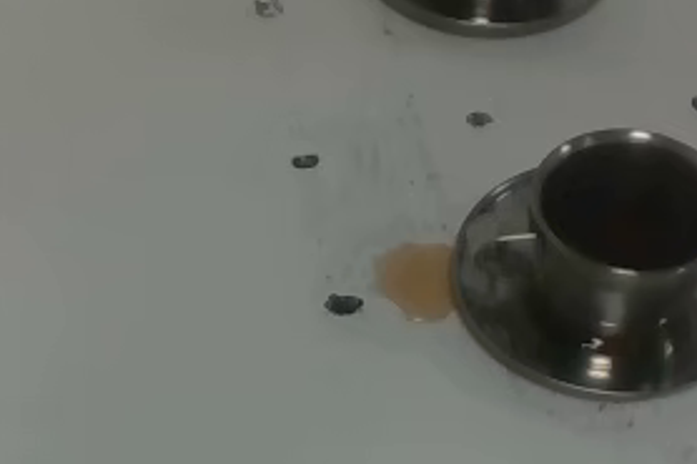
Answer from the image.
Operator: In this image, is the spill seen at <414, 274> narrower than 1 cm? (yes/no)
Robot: No
